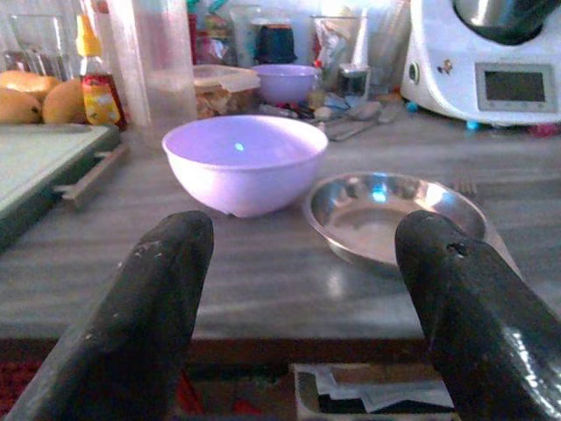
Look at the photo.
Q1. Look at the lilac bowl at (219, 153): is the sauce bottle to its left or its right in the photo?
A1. left

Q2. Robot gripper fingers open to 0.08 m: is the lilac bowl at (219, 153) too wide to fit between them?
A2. Yes

